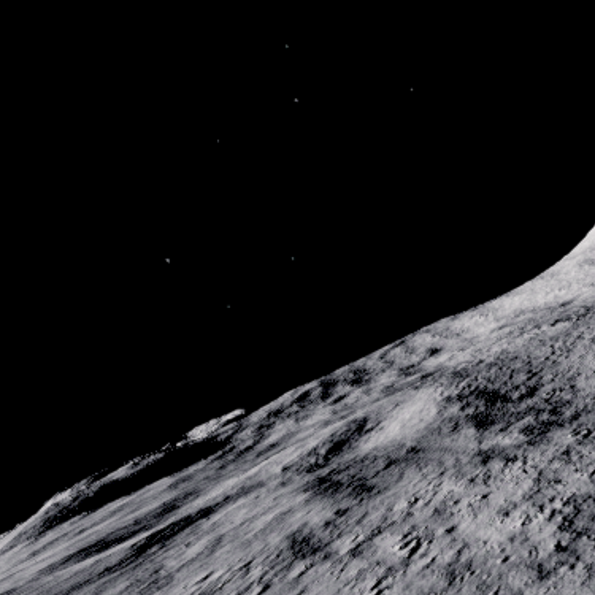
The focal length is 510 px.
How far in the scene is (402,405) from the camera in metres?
64.9

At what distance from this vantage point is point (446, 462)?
99.4ft

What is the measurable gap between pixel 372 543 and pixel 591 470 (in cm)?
948

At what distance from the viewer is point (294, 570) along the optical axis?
22.1m

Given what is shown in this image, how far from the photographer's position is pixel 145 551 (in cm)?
4672

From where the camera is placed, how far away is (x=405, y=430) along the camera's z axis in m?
49.0

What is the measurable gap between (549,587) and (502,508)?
7914mm

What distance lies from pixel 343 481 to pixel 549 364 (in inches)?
984

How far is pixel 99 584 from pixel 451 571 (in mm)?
36774

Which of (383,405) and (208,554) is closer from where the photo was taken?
(208,554)

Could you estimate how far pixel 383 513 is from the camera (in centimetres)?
2493

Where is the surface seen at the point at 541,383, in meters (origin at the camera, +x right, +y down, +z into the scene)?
(21.72, 7.90, 42.80)

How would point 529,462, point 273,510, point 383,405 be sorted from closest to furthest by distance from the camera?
point 529,462 < point 273,510 < point 383,405

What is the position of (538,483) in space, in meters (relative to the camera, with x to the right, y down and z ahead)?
(9.79, 7.62, 19.04)

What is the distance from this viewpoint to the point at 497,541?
1493 centimetres

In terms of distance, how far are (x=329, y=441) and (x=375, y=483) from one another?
32.4 meters

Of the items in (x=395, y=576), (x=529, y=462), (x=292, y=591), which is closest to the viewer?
(x=395, y=576)

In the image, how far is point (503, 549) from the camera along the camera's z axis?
14.1m

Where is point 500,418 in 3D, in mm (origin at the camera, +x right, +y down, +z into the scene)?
(15889, 9653, 37505)

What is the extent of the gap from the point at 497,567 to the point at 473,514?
595 centimetres

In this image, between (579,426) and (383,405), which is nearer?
(579,426)

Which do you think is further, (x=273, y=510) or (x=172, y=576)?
(x=273, y=510)

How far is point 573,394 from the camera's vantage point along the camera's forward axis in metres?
35.0
